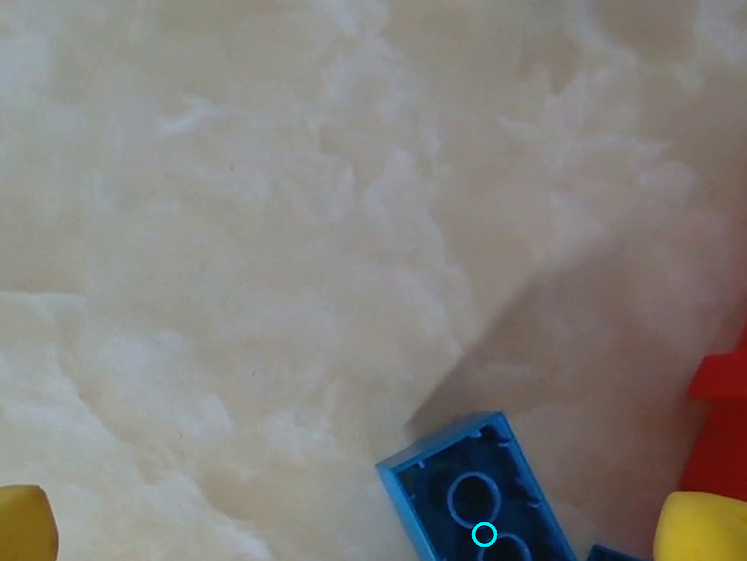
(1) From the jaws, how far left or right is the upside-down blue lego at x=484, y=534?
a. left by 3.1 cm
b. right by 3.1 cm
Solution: b
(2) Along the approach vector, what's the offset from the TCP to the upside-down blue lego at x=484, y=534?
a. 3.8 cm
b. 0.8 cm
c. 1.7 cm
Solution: a
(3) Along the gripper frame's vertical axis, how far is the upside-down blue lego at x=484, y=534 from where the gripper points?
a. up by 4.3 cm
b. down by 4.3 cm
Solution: b
